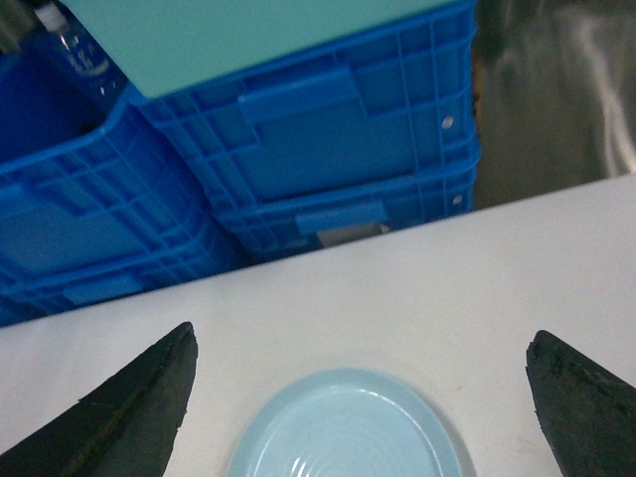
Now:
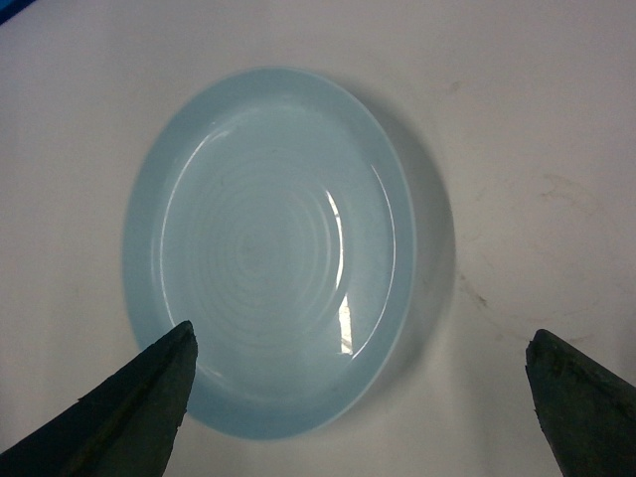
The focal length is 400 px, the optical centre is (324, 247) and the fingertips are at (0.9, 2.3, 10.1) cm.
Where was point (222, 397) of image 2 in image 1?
out of view
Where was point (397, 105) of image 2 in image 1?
[428, 394]
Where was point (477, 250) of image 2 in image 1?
out of view
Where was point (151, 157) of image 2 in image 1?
[253, 419]
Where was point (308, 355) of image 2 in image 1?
out of view
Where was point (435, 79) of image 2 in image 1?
[447, 382]
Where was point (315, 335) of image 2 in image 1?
out of view
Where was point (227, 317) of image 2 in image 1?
out of view
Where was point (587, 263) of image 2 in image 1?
out of view
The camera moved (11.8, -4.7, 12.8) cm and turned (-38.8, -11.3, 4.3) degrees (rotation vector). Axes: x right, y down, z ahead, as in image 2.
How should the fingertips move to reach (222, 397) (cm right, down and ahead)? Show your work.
Same point in image 1: out of view, so can't triangulate
Depth: about 20.8 cm
Right of the camera = (x - centre x) * depth / focal length = (222 - 324) * 20.8 / 400 = -5.3 cm
Down from the camera = (y - centre y) * depth / focal length = (397 - 247) * 20.8 / 400 = 7.8 cm
From the fingertips = (right, down, depth) - fingertips = (-5.3, 7.8, 20.8) - (0.9, 2.3, 10.1) = (-6.2, 5.5, 10.7) cm
Between the fingers? no
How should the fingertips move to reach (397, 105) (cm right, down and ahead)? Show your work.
Same point in image 1: (428, 394)
Lens distortion: small
With the camera's turn undone = (428, 394) rotated by (38.8, 11.3, -4.3) degrees = (521, 99)
Parallax in x = 521 - 397 = 124 px
Pixels from centre = 521 - 324 = 197 px
Depth = (focal length * move right - pixels from centre * move ahead) / parallax = (400 * 11.8 - 197 * 12.8) / 124 = (4720 - 2521.6) / 124 = 2198.4 / 124 = 17.7 cm
Right of the camera = (x - centre x) * depth / focal length = (397 - 324) * 17.7 / 400 = 3.2 cm
Down from the camera = (y - centre y) * depth / focal length = (105 - 247) * 17.7 / 400 = -6.3 cm
From the fingertips = (right, down, depth) - fingertips = (3.2, -6.3, 17.7) - (0.9, 2.3, 10.1) = (2.3, -8.6, 7.6) cm
Between the fingers? no
